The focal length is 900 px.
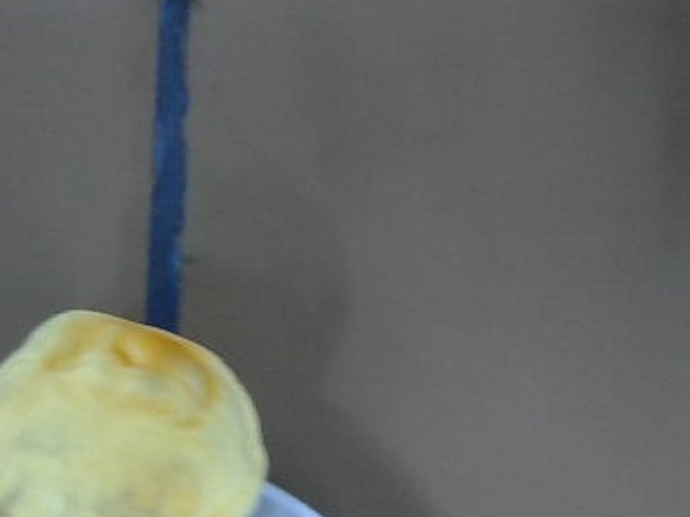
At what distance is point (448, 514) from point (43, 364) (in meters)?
0.12

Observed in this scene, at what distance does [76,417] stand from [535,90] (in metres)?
0.15

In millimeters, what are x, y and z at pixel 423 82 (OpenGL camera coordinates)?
(22, 51, -256)

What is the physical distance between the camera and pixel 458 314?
261 millimetres

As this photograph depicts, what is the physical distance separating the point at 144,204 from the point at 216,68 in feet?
0.14

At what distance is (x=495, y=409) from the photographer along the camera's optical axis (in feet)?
0.86

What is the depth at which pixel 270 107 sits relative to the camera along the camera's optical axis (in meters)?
0.25

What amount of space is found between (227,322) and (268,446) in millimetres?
37

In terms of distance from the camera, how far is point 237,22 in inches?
9.89

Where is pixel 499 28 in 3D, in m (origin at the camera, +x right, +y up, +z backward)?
(0.044, 0.066, -0.257)

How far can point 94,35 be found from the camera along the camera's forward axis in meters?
0.25

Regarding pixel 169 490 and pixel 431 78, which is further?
pixel 431 78

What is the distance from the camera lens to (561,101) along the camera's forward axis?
0.26 m

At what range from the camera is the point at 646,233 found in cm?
26.4

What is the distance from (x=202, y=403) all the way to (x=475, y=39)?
0.13m

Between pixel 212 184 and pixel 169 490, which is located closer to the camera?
pixel 169 490

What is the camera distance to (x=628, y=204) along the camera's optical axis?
26.3cm

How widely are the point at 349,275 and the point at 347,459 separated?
5.3 cm

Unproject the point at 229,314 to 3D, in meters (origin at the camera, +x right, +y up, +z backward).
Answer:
(-0.033, -0.016, -0.255)

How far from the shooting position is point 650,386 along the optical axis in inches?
10.49
